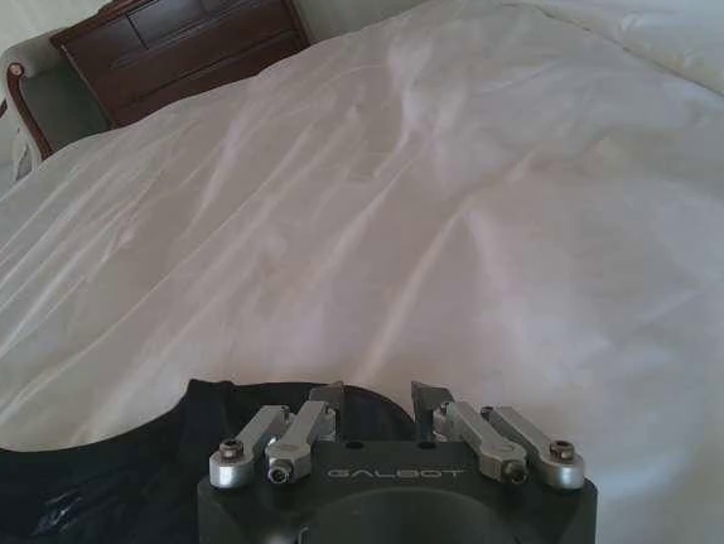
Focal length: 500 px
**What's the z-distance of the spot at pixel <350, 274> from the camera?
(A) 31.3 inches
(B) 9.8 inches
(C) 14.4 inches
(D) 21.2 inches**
(C) 14.4 inches

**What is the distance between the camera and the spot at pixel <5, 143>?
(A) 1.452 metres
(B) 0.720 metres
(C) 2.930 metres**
(C) 2.930 metres

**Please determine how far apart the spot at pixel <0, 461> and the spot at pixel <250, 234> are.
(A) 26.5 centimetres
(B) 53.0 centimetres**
(A) 26.5 centimetres

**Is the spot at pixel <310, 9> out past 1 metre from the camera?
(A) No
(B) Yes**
(B) Yes

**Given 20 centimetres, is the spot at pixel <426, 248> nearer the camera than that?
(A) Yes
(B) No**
(B) No

